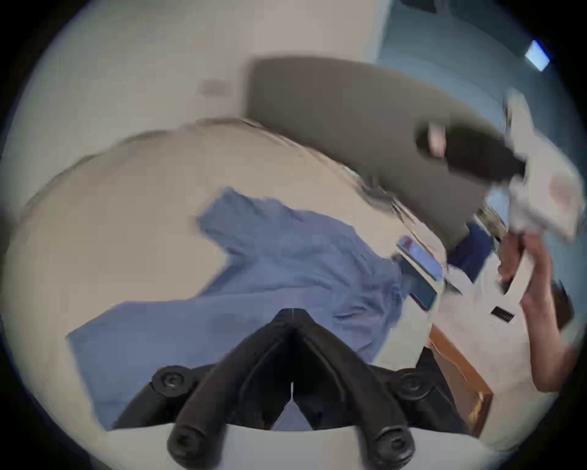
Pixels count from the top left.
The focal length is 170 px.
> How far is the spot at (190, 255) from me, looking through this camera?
0.29 m.
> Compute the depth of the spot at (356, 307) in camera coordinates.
0.30 m.
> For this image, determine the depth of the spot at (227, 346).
0.20 m.
